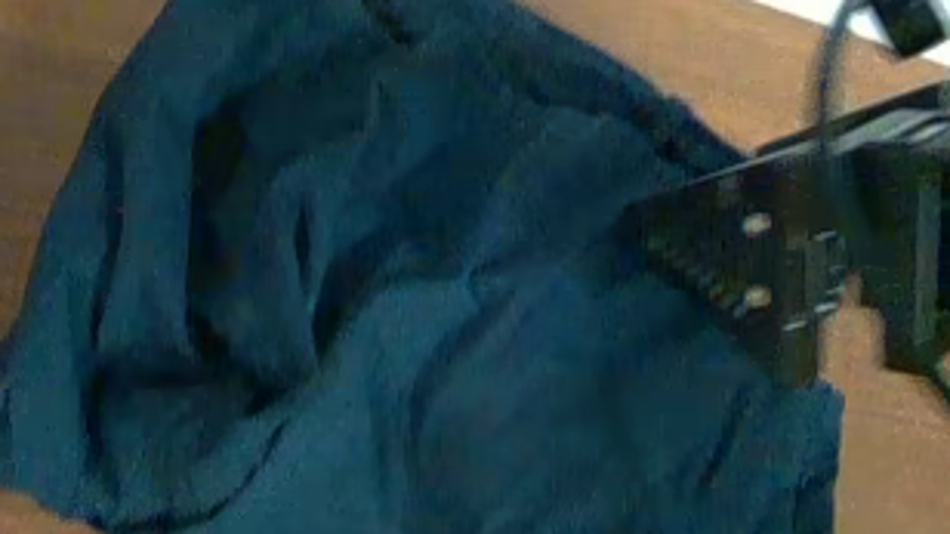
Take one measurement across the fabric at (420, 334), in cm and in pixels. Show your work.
Real size ≈ 29.4 cm
Opposite edges: (68, 173), (830, 523)
Apparent size = √((830 − 68)² + (523 − 173)²) = 839 px
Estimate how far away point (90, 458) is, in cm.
29.2
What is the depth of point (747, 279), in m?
0.298
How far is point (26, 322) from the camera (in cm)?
28.9
